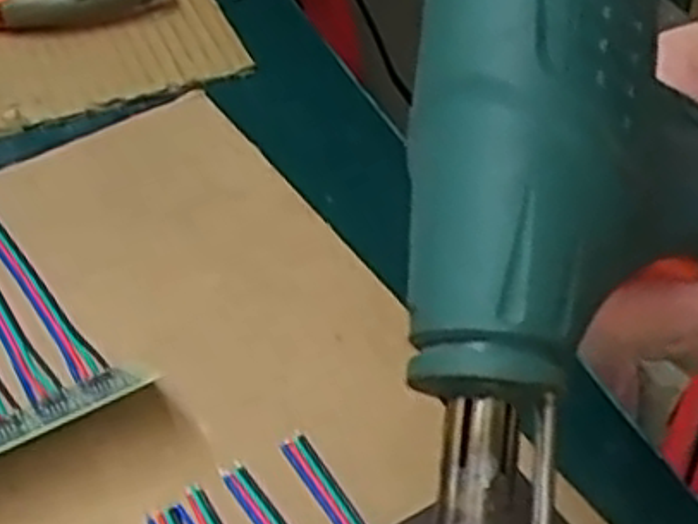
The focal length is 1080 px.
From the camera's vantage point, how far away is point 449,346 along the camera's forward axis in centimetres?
17.8

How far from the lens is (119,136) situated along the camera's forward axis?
34.6 cm

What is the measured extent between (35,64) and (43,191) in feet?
0.421

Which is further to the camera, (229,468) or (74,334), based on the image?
(74,334)

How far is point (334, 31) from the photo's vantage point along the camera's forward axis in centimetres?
114.8

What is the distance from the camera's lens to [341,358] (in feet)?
0.901

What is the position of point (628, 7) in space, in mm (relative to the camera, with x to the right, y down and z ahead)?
(49, -45, 193)

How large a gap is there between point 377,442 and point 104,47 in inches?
10.09

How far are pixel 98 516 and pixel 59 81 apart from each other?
234 mm

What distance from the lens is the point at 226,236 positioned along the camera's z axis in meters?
0.310

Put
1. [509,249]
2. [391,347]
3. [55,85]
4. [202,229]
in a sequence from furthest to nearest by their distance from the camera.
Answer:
[55,85], [202,229], [391,347], [509,249]

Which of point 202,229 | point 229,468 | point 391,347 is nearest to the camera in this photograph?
point 229,468

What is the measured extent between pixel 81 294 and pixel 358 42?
3.068ft

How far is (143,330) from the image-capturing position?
28.3cm

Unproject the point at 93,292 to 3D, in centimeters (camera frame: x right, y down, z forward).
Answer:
(-7.0, 0.8, 29.2)

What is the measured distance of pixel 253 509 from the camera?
0.797ft

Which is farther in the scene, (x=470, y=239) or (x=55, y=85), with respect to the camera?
(x=55, y=85)

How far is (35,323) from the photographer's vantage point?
28.1 cm

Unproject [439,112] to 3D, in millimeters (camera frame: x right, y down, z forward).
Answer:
(16, -26, 192)

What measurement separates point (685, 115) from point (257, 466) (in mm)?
122

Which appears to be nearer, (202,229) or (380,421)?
(380,421)

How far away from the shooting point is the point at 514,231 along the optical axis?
0.585 ft
